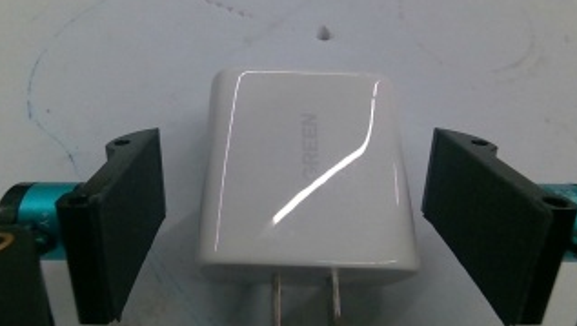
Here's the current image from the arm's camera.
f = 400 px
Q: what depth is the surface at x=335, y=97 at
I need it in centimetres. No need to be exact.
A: about 10 cm
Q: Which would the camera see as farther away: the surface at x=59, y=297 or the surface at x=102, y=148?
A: the surface at x=102, y=148
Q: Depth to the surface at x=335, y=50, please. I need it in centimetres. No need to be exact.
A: about 14 cm
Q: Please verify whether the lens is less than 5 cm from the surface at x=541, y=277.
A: no
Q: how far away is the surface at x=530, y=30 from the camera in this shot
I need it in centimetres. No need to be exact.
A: about 15 cm
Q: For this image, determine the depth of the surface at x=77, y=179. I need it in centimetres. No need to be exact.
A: about 11 cm
